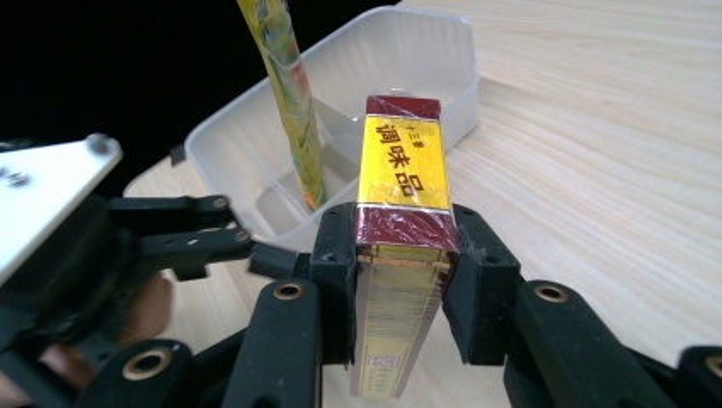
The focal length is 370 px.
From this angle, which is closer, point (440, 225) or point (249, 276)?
point (440, 225)

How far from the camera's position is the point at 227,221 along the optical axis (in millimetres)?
198

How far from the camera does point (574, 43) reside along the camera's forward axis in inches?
14.65

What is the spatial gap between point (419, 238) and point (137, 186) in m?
0.526

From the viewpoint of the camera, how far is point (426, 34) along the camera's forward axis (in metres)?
0.338

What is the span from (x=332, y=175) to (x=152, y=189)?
0.875ft

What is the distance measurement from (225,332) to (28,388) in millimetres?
163

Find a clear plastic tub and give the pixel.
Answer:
(409, 58)

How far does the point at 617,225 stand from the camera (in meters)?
0.236

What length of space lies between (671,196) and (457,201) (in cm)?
13.7

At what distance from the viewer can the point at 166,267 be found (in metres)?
0.176

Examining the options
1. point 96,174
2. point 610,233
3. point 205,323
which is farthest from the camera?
point 205,323

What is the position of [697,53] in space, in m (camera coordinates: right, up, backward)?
(0.280, 0.126, -0.305)

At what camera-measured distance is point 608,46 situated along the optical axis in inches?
13.76

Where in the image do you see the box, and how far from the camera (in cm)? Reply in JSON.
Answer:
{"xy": [401, 170], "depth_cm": 9.3}

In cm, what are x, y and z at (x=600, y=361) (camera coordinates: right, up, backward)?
(3.5, -2.2, -5.3)

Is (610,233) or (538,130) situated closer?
(610,233)

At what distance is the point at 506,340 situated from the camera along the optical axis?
7.5 cm

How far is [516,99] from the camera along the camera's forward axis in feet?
1.142
